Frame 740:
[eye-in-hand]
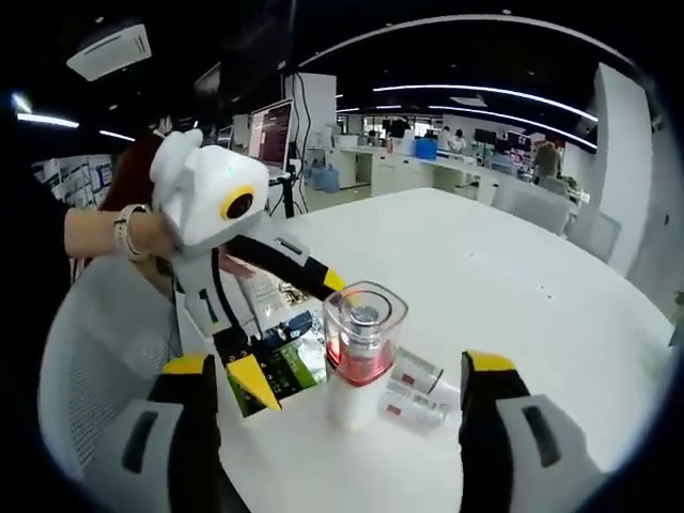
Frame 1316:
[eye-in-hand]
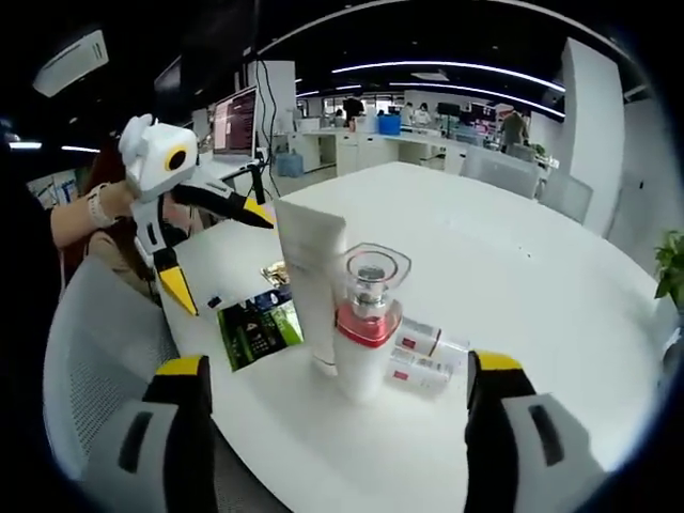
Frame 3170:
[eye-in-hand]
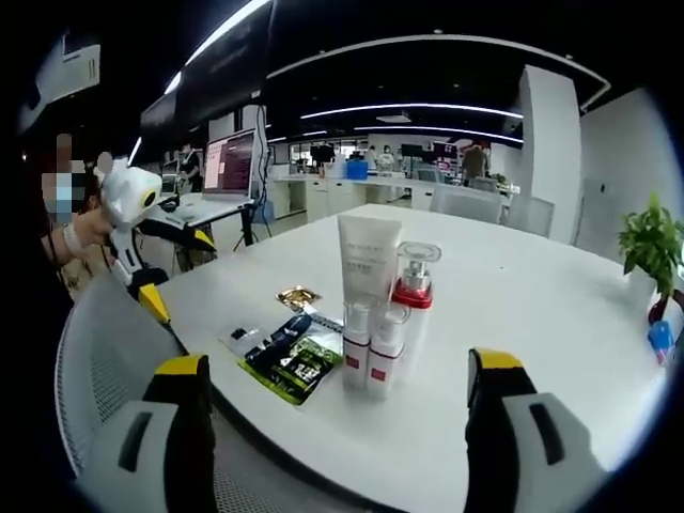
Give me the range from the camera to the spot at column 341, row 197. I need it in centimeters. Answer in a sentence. It's 288.0 cm away.
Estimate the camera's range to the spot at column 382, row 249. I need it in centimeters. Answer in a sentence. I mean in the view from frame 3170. It's about 19.7 cm away.
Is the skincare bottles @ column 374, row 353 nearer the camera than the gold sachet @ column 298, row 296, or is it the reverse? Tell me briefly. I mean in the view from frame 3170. The skincare bottles.
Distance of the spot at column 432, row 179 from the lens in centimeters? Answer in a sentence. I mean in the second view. It's roughly 83.5 cm from the lens.
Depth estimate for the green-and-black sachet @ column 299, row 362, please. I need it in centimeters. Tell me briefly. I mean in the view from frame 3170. Roughly 26.4 cm.
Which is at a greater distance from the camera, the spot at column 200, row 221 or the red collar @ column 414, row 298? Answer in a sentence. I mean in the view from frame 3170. The farther one is the spot at column 200, row 221.
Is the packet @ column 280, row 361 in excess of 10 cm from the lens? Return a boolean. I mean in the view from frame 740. true
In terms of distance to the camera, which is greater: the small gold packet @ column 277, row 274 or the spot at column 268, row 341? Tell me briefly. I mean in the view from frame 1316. Farther: the small gold packet @ column 277, row 274
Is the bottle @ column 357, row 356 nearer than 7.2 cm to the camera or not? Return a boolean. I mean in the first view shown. false
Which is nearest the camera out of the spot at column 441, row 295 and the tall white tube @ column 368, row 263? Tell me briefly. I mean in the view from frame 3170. Closer: the tall white tube @ column 368, row 263
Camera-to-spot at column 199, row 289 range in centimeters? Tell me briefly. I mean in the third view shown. Estimated at 42.8 cm.
